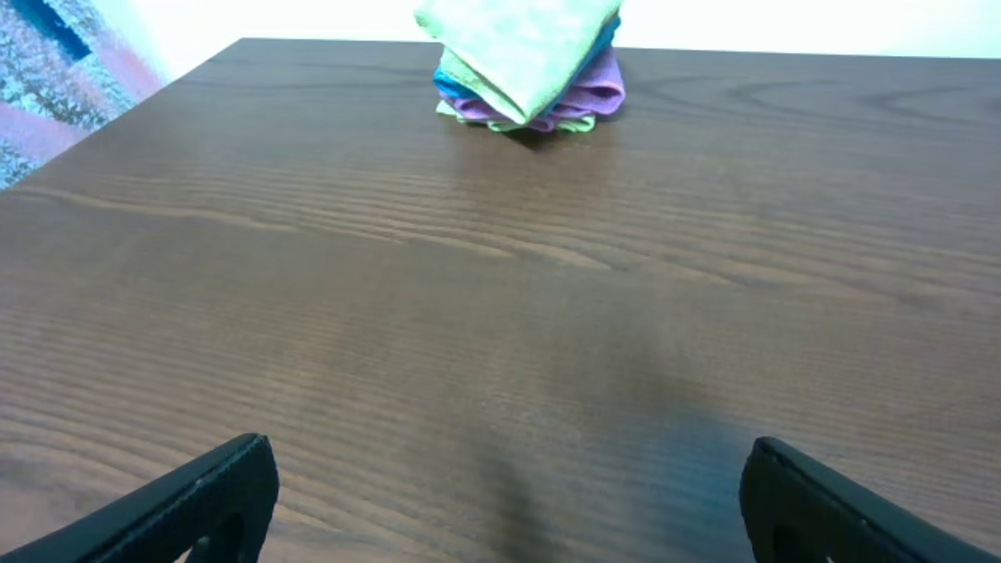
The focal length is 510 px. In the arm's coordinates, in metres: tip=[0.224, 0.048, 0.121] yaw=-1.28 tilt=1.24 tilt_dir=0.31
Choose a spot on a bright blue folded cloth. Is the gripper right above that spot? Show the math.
Bright blue folded cloth: pixel (449, 83)
Going straight down, the gripper lands: below the image
Gap right in the image ≈ -0.050 m
Gap up in the image ≈ 0.373 m
Image right, in the arm's axes = (cos(yaw), sin(yaw)) = (cos(-1.28), sin(-1.28)) = (0.287, -0.958)
Image up, in the arm's axes = (-sin(yaw), cos(yaw)) = (0.958, 0.287)
Move = gap right * image right + gap up * image up = -0.050 * (0.287, -0.958) + 0.373 * (0.958, 0.287) = (0.343, 0.155) m
Target = tip + move = (0.224, 0.048) + (0.343, 0.155) = (0.567, 0.203) m
Length of the move = sqrt(0.343^2 + 0.155^2) = 0.376 m
Lined up (within 0.02 m)? 0.376 >= 0.02, so no
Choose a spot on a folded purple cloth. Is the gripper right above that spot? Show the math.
Folded purple cloth: pixel (604, 86)
Going straight down, the gripper lands: below the image
Gap right in the image ≈ 0.078 m
Gap up in the image ≈ 0.371 m
Image right, in the arm's axes = (cos(yaw), sin(yaw)) = (cos(-1.28), sin(-1.28)) = (0.287, -0.958)
Image up, in the arm's axes = (-sin(yaw), cos(yaw)) = (0.958, 0.287)
Move = gap right * image right + gap up * image up = 0.078 * (0.287, -0.958) + 0.371 * (0.958, 0.287) = (0.378, 0.032) m
Target = tip + move = (0.224, 0.048) + (0.378, 0.032) = (0.602, 0.080) m
Length of the move = sqrt(0.378^2 + 0.032^2) = 0.379 m
Lined up (within 0.02 m)? 0.379 >= 0.02, so no
